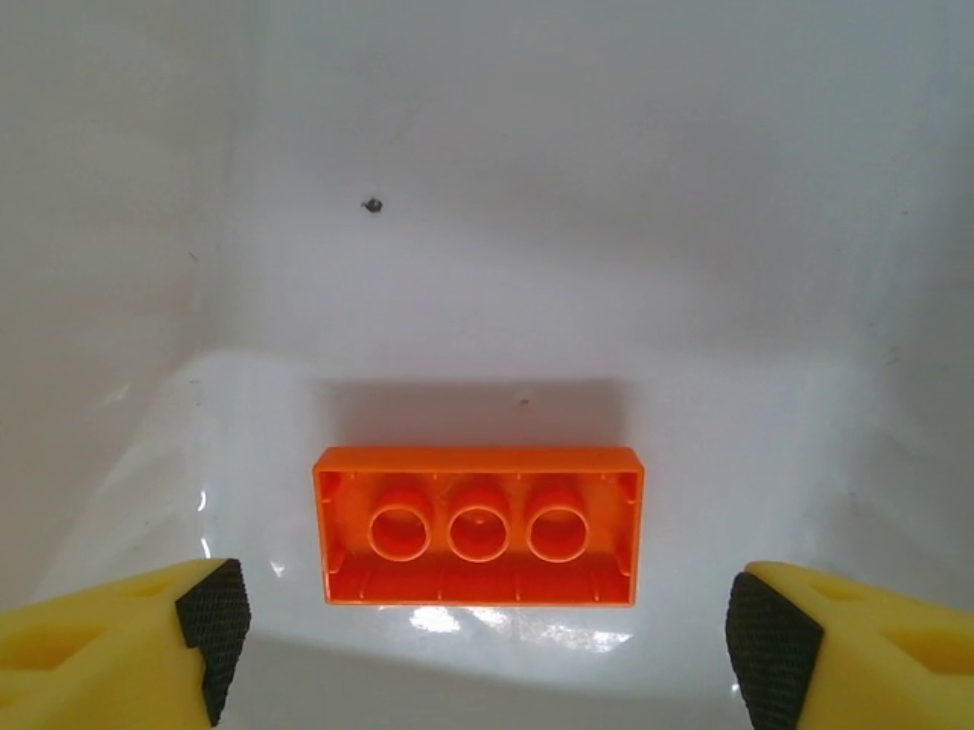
> How far is the white bin @ [611, 230] laterally from where the fingertips are? In centimeters, please. Tell me briefly.
Best guess: 2.3 cm to the right.
> How far forward along the gripper's pointing direction does the white bin @ [611, 230] sit relative to the gripper's fingertips? In centimeters, please. Tell me briefly.
Approximately 4.5 cm.
